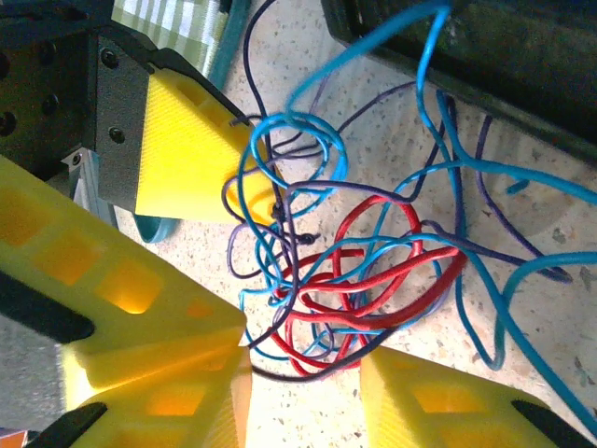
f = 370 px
Query: How far does the hand have to reach forward to get level with the green checked cloth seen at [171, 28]? No need to be exact.
Result: 30 cm.
Query: For alignment with the green checked cloth, would you move the gripper left or right?
Result: Left.
Query: Determine the vertical component, in the gripper camera image, of the green checked cloth's offset from the gripper's pointing line. No need to be exact.
Result: Up 9 cm.
